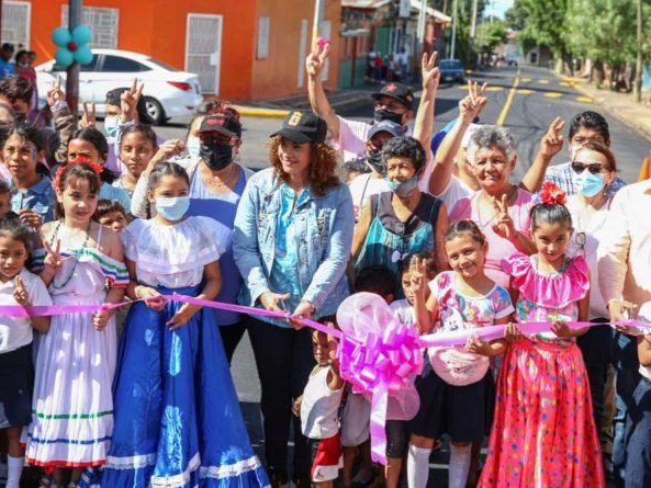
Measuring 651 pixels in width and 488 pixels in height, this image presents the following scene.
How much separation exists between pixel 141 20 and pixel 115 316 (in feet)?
89.8

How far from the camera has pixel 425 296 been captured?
5.69 metres

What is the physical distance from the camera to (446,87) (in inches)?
2328

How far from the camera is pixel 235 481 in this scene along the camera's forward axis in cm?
555

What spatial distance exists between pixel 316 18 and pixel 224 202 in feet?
71.0

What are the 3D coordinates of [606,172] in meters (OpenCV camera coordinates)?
(1.59, -0.40, 6.13)

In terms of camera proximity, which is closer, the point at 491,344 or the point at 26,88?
the point at 491,344

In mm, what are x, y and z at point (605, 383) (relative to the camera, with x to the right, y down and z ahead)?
(1685, 839, 6518)

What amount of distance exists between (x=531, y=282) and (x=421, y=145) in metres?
0.96

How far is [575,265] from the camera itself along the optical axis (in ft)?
18.3

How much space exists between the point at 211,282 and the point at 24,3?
27.5 meters

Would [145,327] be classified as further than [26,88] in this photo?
No

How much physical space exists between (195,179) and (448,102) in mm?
37572

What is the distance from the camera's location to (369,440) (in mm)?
6176

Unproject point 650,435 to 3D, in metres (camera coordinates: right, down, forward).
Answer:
(1.66, 0.98, 5.53)

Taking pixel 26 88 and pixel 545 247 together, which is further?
pixel 26 88

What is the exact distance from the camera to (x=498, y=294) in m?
5.51

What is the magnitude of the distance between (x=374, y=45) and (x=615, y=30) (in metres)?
14.5

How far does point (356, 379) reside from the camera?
5.47m

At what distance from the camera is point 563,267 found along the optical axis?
557cm

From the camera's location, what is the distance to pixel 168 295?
5.61 m
